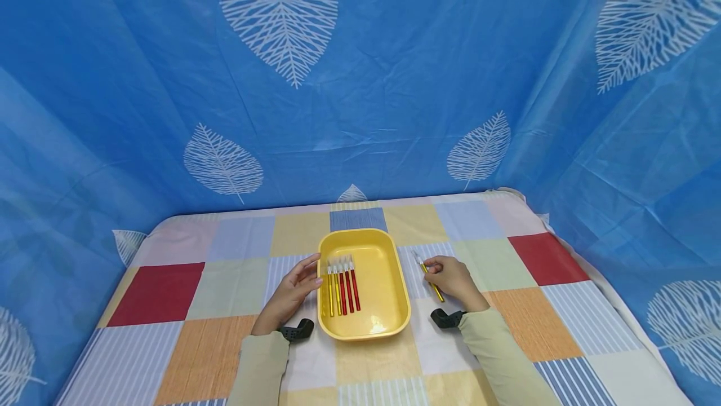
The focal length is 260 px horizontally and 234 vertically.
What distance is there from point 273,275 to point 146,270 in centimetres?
28.5

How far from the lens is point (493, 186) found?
0.777 m

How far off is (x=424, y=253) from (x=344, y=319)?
0.793 ft

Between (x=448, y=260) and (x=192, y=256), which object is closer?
(x=448, y=260)

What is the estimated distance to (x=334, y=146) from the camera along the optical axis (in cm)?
60.8

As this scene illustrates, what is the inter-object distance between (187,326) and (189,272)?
0.426ft

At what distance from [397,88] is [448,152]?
0.226 metres

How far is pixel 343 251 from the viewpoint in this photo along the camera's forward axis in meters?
0.599

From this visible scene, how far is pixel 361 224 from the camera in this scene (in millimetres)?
693

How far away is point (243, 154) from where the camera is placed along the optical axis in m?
0.588

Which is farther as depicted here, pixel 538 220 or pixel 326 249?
pixel 538 220

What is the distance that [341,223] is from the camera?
695 mm

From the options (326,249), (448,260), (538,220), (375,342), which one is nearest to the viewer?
(375,342)

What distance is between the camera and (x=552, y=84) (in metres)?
0.552

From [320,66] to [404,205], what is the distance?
1.421 feet

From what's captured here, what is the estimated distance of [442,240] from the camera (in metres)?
0.647

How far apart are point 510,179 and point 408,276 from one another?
1.508 ft

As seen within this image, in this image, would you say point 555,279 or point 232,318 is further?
point 555,279

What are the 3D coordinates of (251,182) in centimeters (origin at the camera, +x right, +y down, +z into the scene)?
(-26.6, -5.7, 65.9)

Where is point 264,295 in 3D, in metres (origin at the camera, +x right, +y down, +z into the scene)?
(-0.192, 0.211, 0.544)

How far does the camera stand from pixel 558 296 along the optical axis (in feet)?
1.770

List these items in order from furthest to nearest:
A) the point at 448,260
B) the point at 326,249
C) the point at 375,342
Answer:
the point at 326,249 → the point at 448,260 → the point at 375,342

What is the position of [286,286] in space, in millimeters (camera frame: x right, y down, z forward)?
(-135, 175, 502)
